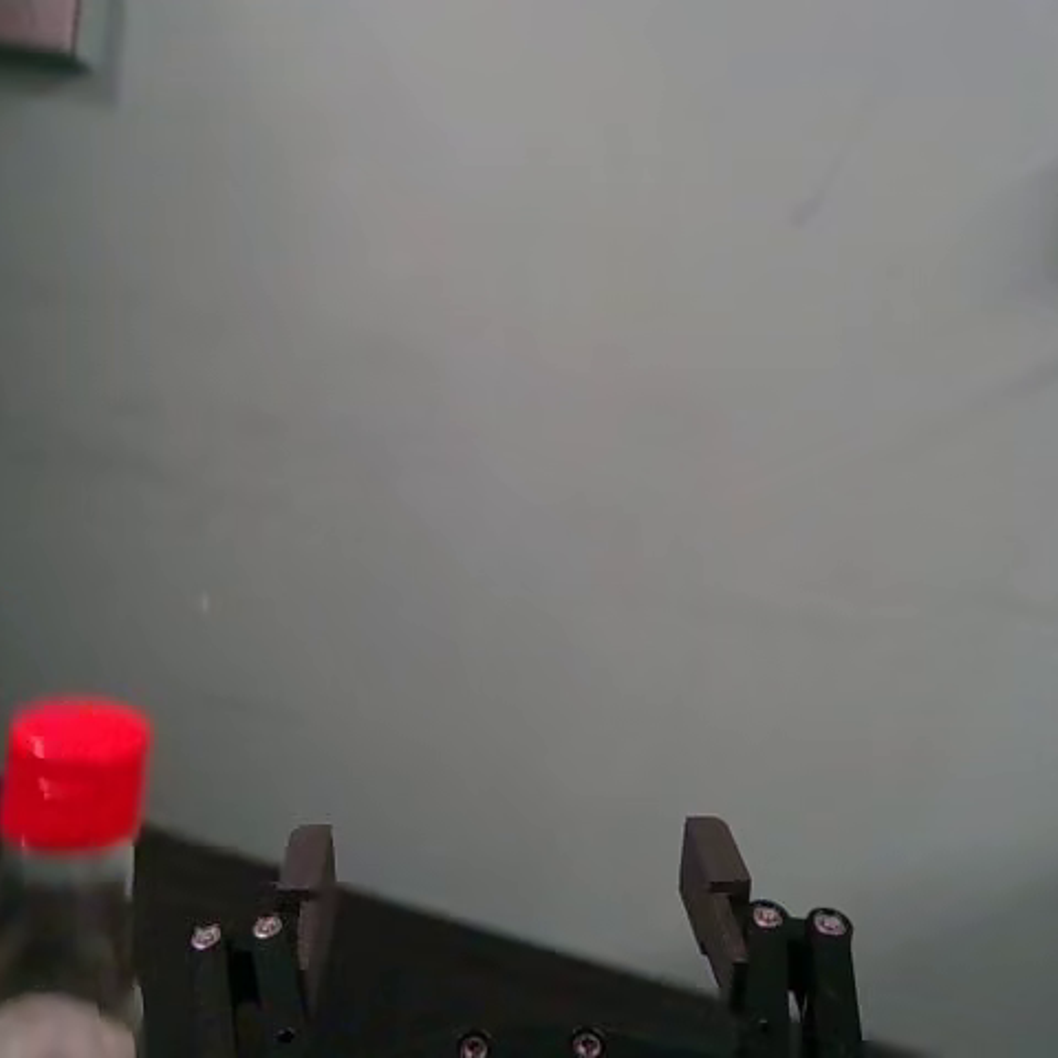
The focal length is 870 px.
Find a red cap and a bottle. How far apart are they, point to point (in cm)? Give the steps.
Red cap: pixel (76, 770), depth ≈ 17.8 cm
Bottle: pixel (49, 990), depth ≈ 18.9 cm
Offset in the image plane ≈ 5.3 cm
Depth offset = 18.9 - 17.8 = 1.1 cm
Distance = sqrt(offset in the image plane^2 + depth offset^2) = sqrt(5.3^2 + 1.1^2) = 5.4 cm
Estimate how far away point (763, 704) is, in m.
0.697
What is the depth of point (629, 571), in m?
0.706
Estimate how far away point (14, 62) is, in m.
0.745
